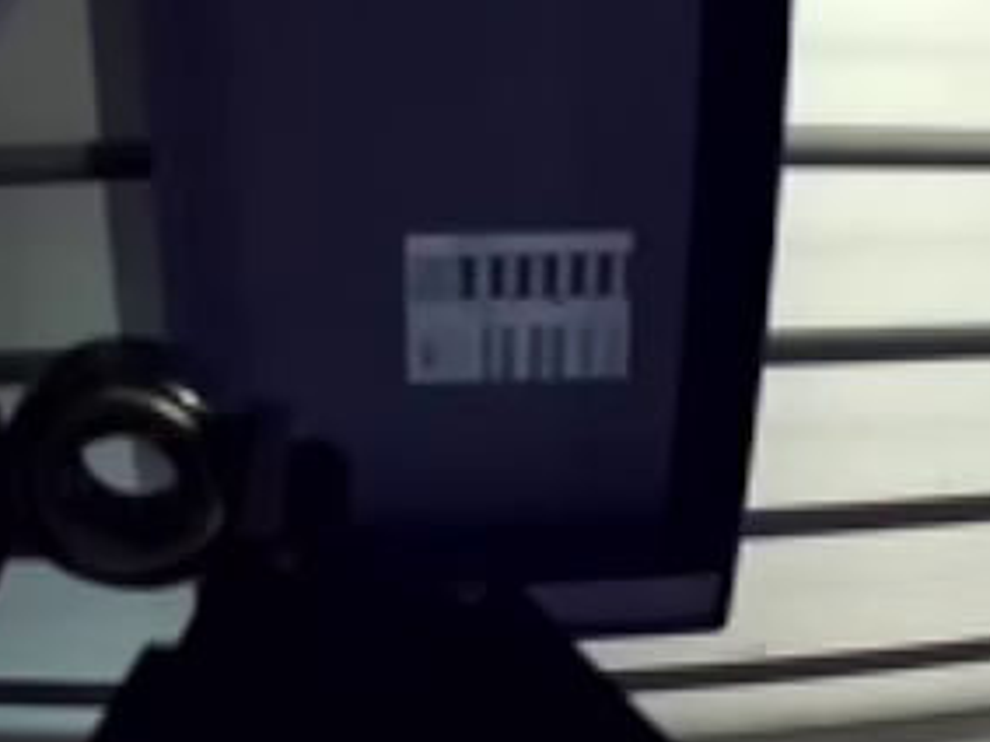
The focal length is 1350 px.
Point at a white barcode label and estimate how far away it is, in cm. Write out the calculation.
Pixel: (515, 292)
Opposite edges: (407, 308), (631, 308)
Span in pixels = 631 - 407 = 224 px
Real span: about 5.0 cm
Depth = focal length * real span / span in pixels = 1350 * 5.0 / 224 = 30.1 cm
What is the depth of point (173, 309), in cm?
28.5
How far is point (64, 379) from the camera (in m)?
0.175
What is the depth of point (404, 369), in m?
0.304
